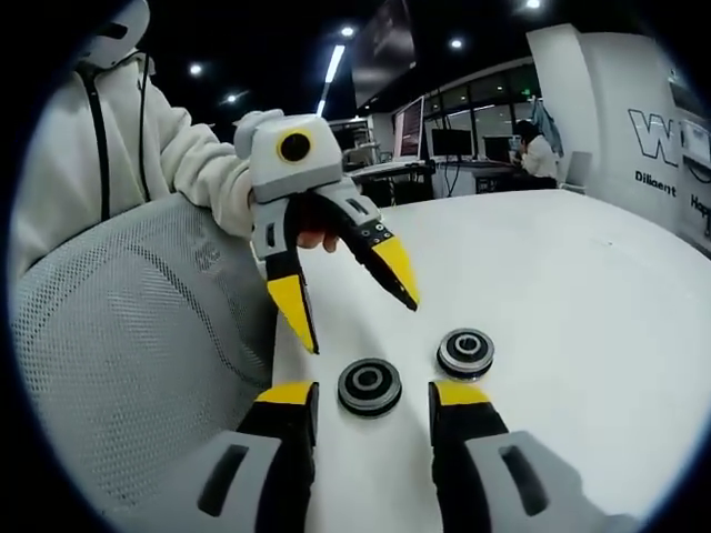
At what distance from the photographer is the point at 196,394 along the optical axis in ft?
0.41

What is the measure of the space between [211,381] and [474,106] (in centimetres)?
443.1

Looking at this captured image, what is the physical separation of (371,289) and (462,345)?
0.14 meters

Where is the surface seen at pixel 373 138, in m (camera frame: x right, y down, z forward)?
(0.179, -2.840, 4.393)

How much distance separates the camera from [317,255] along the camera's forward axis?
0.40m

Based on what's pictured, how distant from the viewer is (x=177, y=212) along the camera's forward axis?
0.20 metres

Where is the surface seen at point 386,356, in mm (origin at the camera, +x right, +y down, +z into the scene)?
(17, 68, 183)

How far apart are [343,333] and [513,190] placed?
2185 mm

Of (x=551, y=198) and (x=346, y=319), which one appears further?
(x=551, y=198)

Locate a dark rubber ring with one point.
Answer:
(344, 386)

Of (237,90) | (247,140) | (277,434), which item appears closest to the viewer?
(277,434)

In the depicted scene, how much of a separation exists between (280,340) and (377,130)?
522.9cm

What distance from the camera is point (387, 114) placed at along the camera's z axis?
4334mm

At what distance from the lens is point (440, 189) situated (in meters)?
2.17

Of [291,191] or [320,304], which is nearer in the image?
[291,191]

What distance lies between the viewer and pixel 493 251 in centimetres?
31.5

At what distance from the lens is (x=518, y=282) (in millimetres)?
237

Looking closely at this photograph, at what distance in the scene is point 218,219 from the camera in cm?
24.3
